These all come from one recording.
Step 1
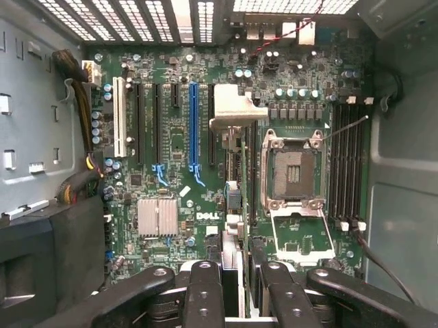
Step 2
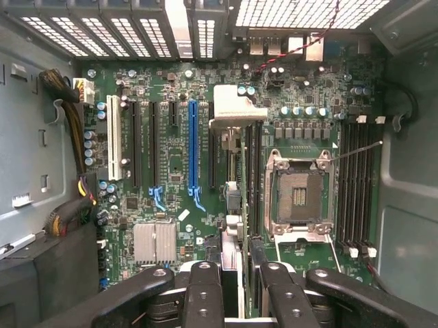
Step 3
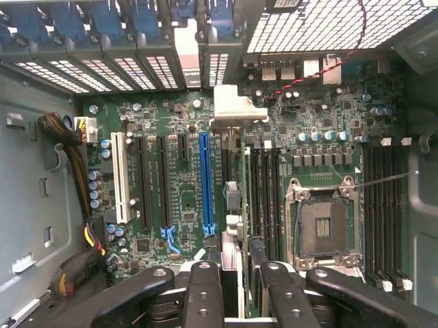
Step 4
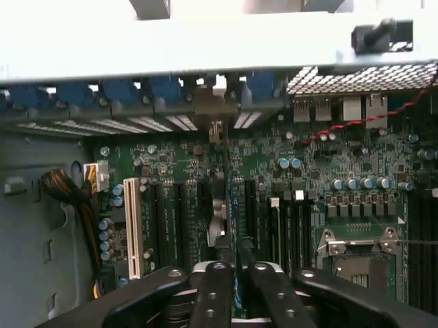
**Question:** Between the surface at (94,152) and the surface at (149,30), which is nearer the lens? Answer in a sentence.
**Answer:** The surface at (149,30) is closer.

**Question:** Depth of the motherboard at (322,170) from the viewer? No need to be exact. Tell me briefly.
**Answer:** Approximately 235 mm.

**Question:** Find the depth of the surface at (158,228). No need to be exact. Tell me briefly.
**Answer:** Maybe 236 mm.

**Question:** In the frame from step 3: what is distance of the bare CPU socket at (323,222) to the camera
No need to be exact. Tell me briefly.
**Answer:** Somewhere near 273 mm.

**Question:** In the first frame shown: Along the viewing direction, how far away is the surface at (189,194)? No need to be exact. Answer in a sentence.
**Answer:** Its depth is about 312 mm.

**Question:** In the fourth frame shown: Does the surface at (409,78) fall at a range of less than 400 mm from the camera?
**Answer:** yes

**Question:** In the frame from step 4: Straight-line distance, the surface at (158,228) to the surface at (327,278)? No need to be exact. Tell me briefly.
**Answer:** Best guess: 166 mm.

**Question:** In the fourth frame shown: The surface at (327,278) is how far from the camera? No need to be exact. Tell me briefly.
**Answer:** Looks like 98 mm.

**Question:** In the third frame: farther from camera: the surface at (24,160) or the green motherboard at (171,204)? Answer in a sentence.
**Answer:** The green motherboard at (171,204), it's more distant.

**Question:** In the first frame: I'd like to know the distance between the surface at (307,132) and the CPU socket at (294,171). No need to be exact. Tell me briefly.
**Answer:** Looks like 48 mm.

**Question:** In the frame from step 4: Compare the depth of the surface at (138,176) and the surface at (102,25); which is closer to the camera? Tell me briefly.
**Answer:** The surface at (102,25), by the look of it.

